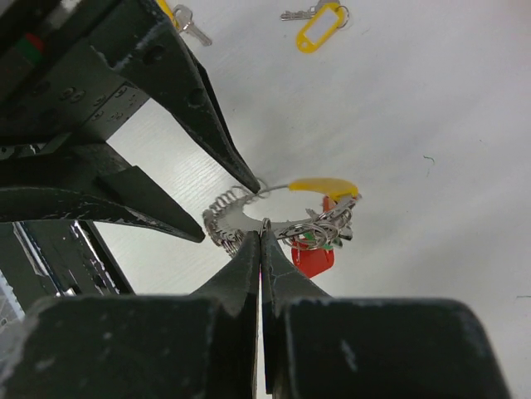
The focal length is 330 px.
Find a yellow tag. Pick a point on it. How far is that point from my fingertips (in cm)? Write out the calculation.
Where the fingertips would meet: at (261, 237), depth ≈ 14.9 cm
Yellow tag: at (328, 18), depth ≈ 28.1 cm
Ahead = object depth - fingertip depth = 28.1 - 14.9 = 13.2 cm
Right of the fingertips ≈ 5.8 cm
Down from the fingertips ≈ -17.6 cm
Straight-line distance = √(ahead² + right² + down²) = √(13.2² + 5.8² + (-17.6)²) = 22.8 cm
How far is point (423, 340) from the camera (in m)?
0.031
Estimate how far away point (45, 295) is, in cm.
34.7
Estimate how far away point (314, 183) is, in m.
0.289
